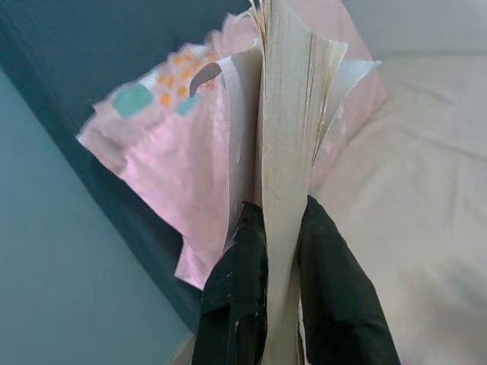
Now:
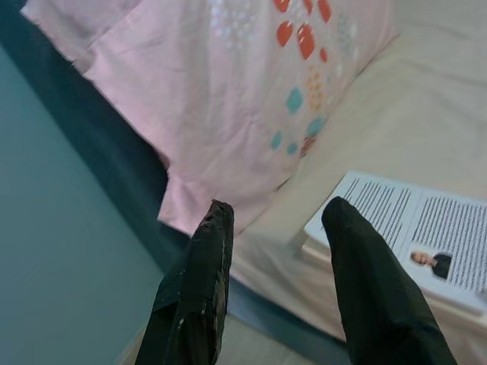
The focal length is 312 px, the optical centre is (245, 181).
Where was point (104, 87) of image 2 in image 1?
[133, 184]
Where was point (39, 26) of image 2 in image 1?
[89, 147]
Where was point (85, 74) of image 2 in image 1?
[119, 175]
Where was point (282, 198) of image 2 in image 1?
hidden
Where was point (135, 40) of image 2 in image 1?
[156, 151]
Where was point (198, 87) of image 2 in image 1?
[204, 180]
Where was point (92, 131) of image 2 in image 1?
[122, 207]
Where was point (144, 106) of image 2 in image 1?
[163, 197]
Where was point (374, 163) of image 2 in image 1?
[359, 228]
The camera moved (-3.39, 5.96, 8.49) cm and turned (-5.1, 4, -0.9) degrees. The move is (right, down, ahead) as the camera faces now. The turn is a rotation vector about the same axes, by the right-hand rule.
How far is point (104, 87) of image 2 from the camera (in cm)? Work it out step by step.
Same point in image 1: (133, 184)
Lens distortion: small
Corrected for the turn = (133, 184) rotated by (5.1, -4, 0.9) degrees = (107, 154)
Parallax in y = 154 - 87 = 67 px
Pixels from centre = 154 - 181 = -27 px
Depth = (focal length · move down - pixels from centre · move ahead) / parallax = (312 · 5.96 - (-27) · 8.49) / 67 = (1859.52 - (-229.23)) / 67 = 2088.75 / 67 = 31.2 cm
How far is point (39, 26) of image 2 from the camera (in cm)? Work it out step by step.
Same point in image 1: (89, 147)
Lens distortion: small
Corrected for the turn = (89, 147) rotated by (5.1, -4, 0.9) degrees = (59, 114)
Parallax in y = 114 - 26 = 88 px
Pixels from centre = 114 - 181 = -67 px
Depth = (focal length · move down - pixels from centre · move ahead) / parallax = (312 · 5.96 - (-67) · 8.49) / 88 = (1859.52 - (-568.83)) / 88 = 2428.35 / 88 = 27.6 cm
